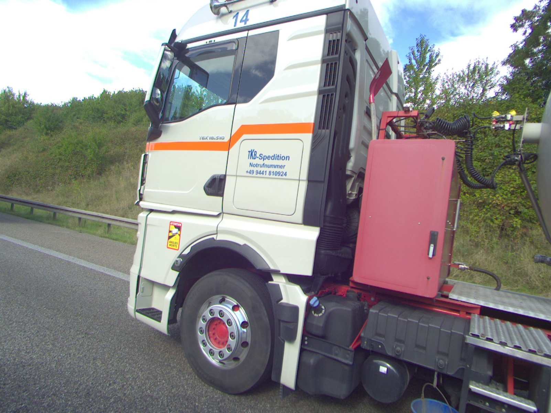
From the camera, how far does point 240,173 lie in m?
2.86

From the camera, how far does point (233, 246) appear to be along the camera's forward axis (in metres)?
2.82

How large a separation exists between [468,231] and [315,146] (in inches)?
47.7

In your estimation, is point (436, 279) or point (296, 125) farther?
point (296, 125)

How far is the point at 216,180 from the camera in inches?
118

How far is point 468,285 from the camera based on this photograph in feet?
10.8

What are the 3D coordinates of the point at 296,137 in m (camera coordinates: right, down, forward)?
(0.16, -0.51, 2.62)

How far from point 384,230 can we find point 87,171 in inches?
1035

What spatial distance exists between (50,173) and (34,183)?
53.8 inches

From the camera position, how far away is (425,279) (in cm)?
234

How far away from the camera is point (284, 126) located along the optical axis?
2.67 m

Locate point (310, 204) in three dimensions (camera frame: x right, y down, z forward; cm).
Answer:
(26, -1, 251)

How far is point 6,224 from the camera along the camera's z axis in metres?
11.8

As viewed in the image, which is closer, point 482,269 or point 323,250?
point 323,250

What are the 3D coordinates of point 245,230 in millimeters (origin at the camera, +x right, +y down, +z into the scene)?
(-246, 188, 2775)

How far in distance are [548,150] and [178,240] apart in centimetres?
323

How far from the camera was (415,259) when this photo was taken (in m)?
2.41

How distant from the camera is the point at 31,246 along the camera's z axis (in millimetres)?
8240

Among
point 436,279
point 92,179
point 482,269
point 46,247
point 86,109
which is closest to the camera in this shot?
point 436,279

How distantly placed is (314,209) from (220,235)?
87cm

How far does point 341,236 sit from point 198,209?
1.32 meters

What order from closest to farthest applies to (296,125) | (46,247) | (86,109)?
1. (296,125)
2. (46,247)
3. (86,109)

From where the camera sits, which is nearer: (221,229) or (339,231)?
(339,231)
